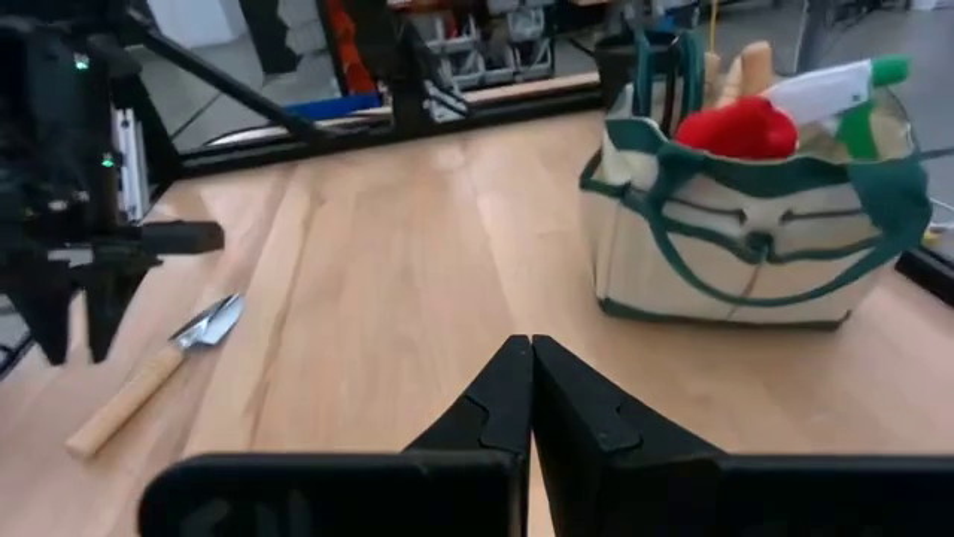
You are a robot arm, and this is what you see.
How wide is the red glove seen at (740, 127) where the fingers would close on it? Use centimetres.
About 3.3cm
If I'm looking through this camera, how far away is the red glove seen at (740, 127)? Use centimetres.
About 25.5cm
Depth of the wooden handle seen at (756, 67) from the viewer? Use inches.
About 11.4in
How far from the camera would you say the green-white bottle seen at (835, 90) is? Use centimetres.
About 26.9cm
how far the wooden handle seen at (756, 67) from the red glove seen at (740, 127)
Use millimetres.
About 65mm
